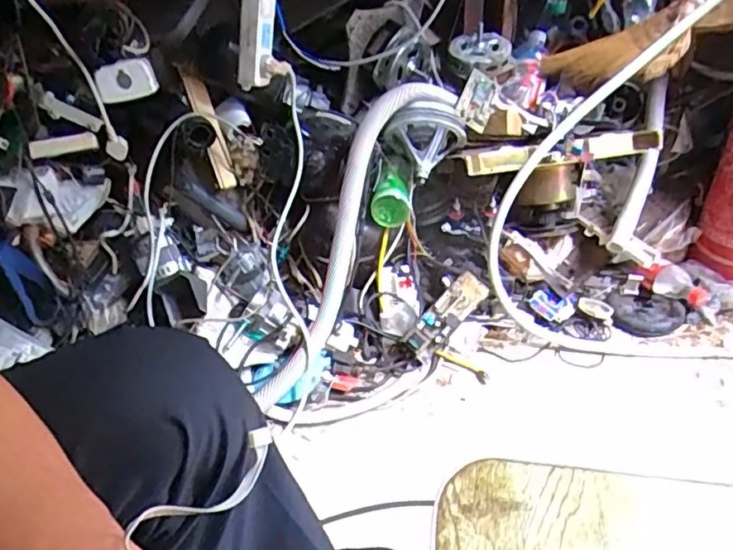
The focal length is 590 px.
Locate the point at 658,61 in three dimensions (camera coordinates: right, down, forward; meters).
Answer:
(0.486, -0.355, 0.990)

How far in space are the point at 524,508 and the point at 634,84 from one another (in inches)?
38.68

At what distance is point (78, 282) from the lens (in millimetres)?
975

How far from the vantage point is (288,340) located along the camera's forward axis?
1.031 meters

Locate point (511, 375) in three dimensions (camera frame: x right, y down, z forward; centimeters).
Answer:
(25.2, 17.5, 103.3)

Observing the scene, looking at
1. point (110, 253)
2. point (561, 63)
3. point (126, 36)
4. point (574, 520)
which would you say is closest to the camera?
point (574, 520)

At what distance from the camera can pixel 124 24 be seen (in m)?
0.932

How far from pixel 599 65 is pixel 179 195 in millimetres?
827

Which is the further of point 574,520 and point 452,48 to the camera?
point 452,48

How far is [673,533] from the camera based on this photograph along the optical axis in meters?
0.310

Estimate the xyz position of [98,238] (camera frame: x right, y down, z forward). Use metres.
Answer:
(-0.465, -0.064, 1.033)

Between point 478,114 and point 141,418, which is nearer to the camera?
point 141,418

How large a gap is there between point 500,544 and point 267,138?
871mm

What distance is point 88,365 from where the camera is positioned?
34.5 cm

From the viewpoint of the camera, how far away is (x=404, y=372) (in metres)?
1.032

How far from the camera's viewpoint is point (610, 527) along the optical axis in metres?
0.319

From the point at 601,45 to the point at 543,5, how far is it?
0.147 metres

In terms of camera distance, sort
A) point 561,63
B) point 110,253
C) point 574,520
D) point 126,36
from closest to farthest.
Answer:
point 574,520, point 126,36, point 110,253, point 561,63

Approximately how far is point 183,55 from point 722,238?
1069 mm

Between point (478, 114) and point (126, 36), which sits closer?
point (126, 36)

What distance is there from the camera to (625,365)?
3.386ft

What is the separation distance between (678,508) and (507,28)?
1202 mm

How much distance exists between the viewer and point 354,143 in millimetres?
1069
